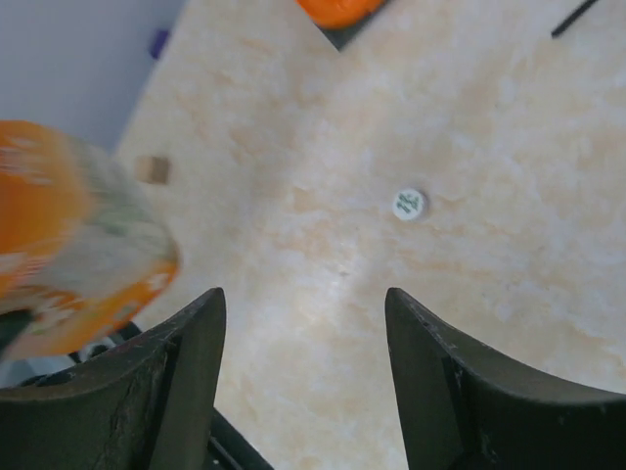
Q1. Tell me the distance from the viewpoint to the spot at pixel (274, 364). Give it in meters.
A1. 0.430 meters

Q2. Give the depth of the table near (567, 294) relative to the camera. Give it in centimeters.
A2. 31.7 centimeters

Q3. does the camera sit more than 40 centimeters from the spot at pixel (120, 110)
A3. yes

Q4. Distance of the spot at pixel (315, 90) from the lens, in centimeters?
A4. 46.0 centimeters

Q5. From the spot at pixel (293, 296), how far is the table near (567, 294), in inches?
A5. 9.6 inches

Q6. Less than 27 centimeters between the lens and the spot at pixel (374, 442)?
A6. no

